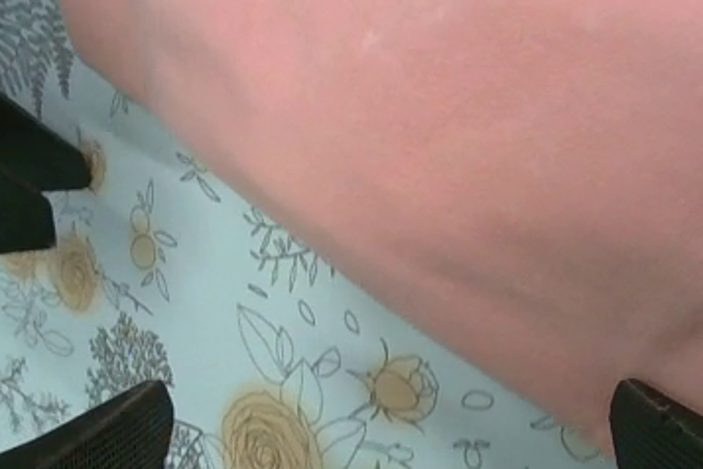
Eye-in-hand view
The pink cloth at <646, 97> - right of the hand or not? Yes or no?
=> yes
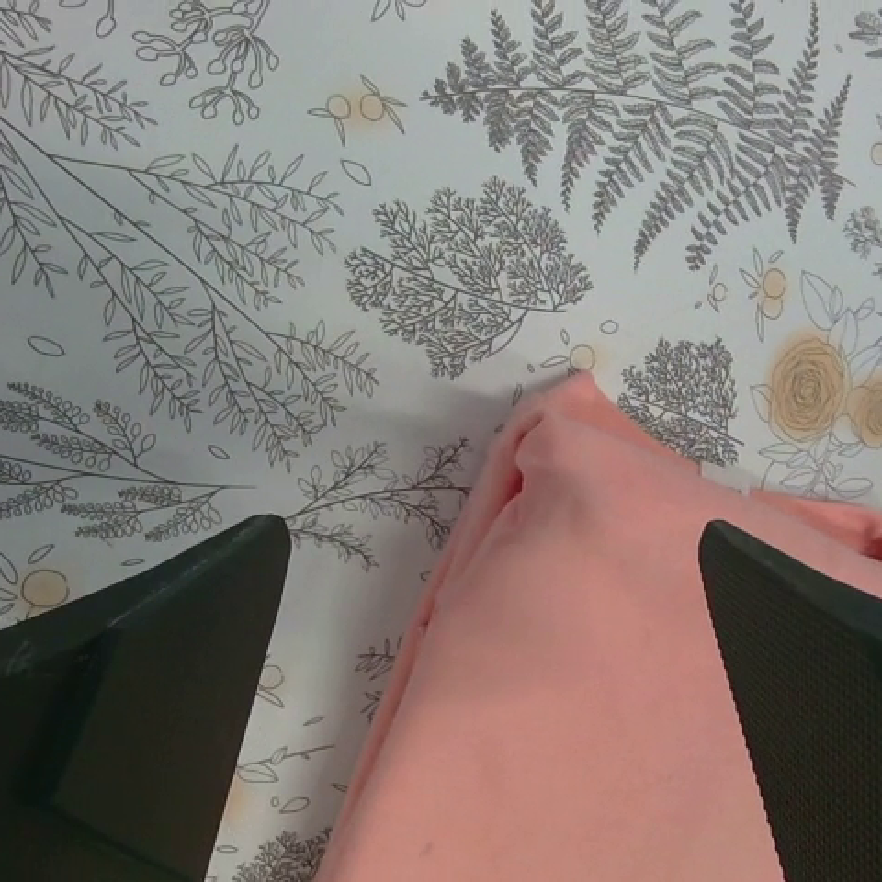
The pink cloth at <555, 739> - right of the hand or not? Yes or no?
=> yes
